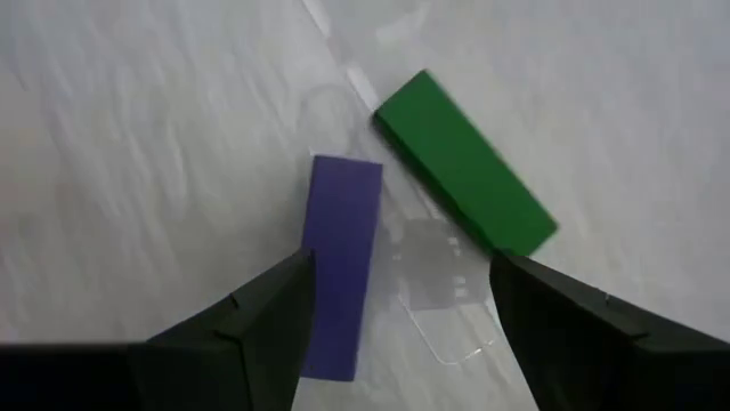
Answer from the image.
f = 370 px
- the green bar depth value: 13 cm
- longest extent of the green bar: 8 cm
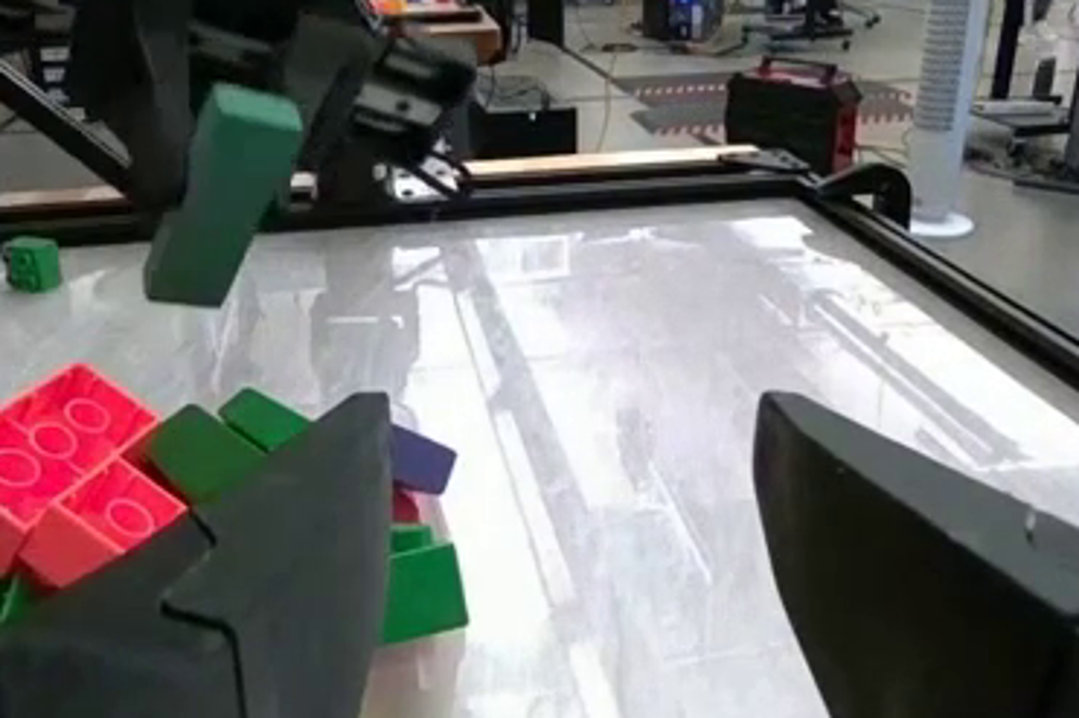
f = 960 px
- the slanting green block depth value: 26 cm
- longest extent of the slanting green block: 7 cm
